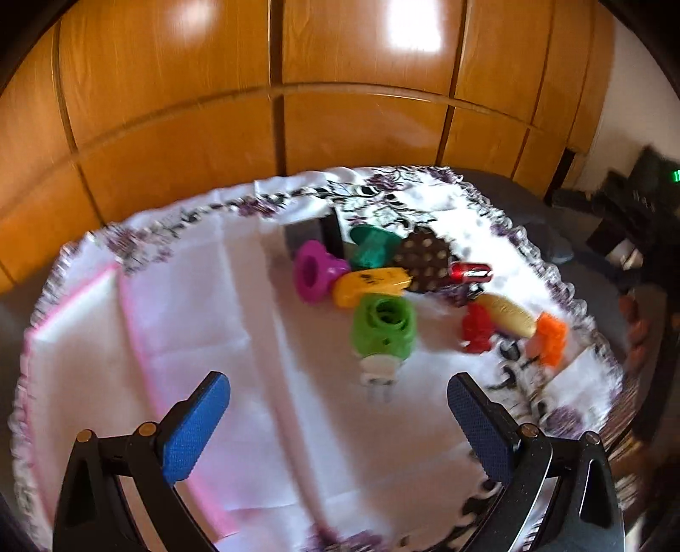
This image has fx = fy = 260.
The spot at (355, 367) and the spot at (159, 238) differ in depth, and the closer of them is the spot at (355, 367).
A string stretched from the spot at (482, 311) to the spot at (440, 488) would measure 15 cm.
Along the camera's viewing axis, the spot at (263, 445) is 15 cm out.
Between the spot at (471, 201) and the spot at (440, 488), the nearer to the camera turns out to be the spot at (440, 488).
In the real scene, the spot at (400, 161) and the spot at (471, 201) are separated by 20 cm, point to point.
